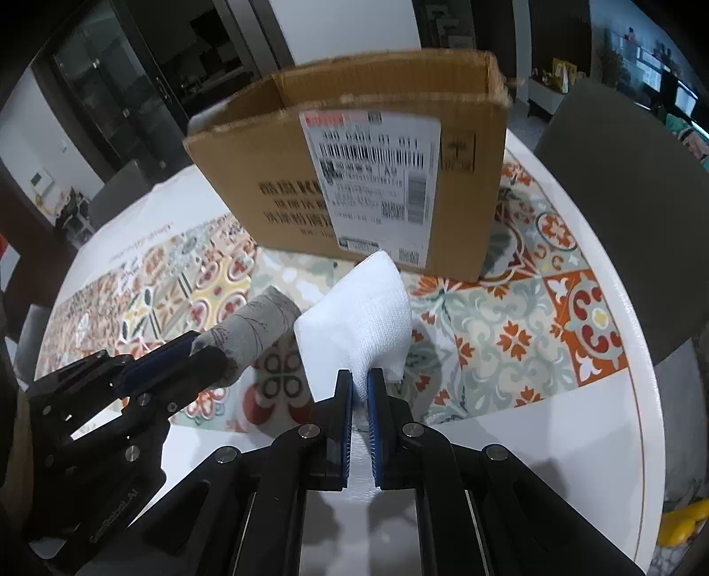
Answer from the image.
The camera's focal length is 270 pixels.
Identify the one closer to the camera: the point at x=230, y=339 or the point at x=516, y=333. The point at x=230, y=339
Which has the lower depth value, the point at x=488, y=163 or the point at x=442, y=335? The point at x=488, y=163
Camera distance of the point at x=394, y=432? Roughly is fine. Spell it out. Seventy-seven millimetres
Camera-wise, the point at x=327, y=230 or the point at x=484, y=391, which is closer? The point at x=484, y=391
